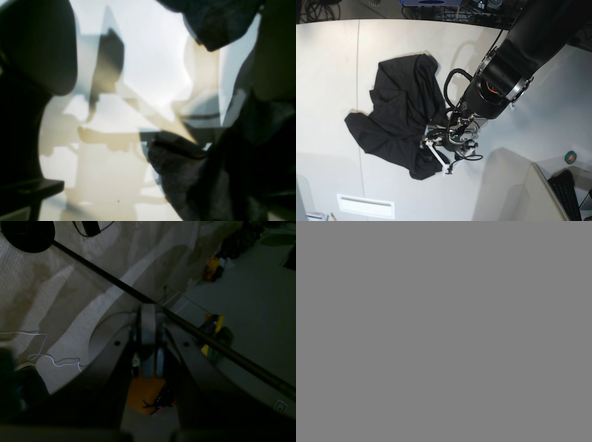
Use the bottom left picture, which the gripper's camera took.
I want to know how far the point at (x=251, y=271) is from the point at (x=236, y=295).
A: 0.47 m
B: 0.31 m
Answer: A
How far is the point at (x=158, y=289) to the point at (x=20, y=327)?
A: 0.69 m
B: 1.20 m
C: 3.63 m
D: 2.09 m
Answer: B
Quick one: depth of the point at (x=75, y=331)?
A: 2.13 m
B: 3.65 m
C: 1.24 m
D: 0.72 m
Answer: C
